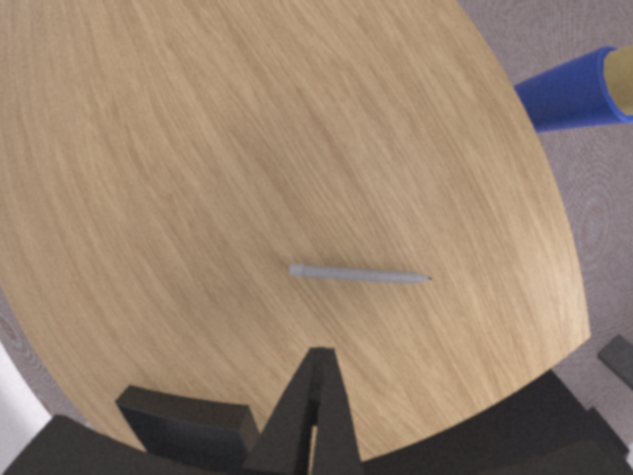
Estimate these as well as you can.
Prompt: Gripper needs to go left or right to reach the pen?
Response: Right

Prompt: Gripper needs to go left or right to reach the tray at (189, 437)?
Response: Left

Prompt: Gripper needs to go left or right to reach the spot at (381, 185)?
Response: Right

Prompt: Gripper needs to go left or right to reach the spot at (211, 424)?
Response: Left

Prompt: Gripper needs to go left or right to reach the spot at (276, 341)?
Response: Left

Prompt: Looking down the gripper's axis, how far ahead of the tips is the tray? In inches, please.
Response: 5.1 inches

Prompt: How much does the wrist need to advance for the fingertips to be even with the pen? In inches, please.
Response: 4.8 inches

Prompt: To aim straight at the tray, how far up or down in the gripper's frame should the gripper travel? In inches, please.
Response: 10.9 inches down

